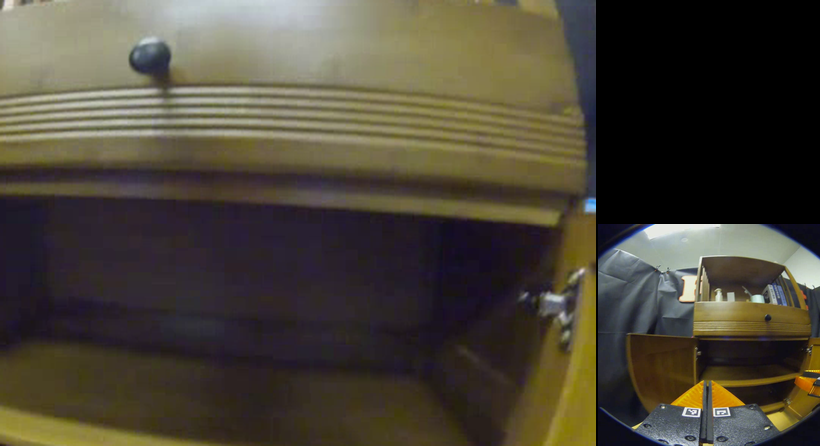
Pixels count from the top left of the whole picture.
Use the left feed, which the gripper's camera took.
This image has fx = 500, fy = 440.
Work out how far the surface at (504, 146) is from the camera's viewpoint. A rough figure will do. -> Approximately 9 inches.
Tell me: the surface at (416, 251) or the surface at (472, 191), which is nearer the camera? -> Closer: the surface at (472, 191)
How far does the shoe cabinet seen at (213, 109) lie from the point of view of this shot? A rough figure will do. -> Estimated at 9 inches.
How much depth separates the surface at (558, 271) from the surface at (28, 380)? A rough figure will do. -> Approximately 4 inches.
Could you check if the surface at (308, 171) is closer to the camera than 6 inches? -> no
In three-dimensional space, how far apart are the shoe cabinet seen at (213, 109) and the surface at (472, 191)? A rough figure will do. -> 5 inches or so.
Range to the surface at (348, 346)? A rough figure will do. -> Its depth is about 19 inches.
